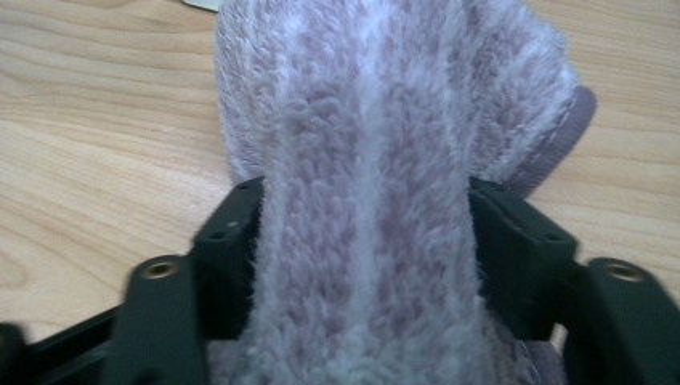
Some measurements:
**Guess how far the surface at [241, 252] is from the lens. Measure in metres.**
~0.070 m

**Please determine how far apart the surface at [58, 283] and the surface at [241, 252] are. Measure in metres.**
~0.071 m

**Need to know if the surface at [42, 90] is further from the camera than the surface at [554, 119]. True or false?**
true

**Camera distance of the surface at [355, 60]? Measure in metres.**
~0.076 m

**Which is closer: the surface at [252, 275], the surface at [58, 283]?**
the surface at [252, 275]

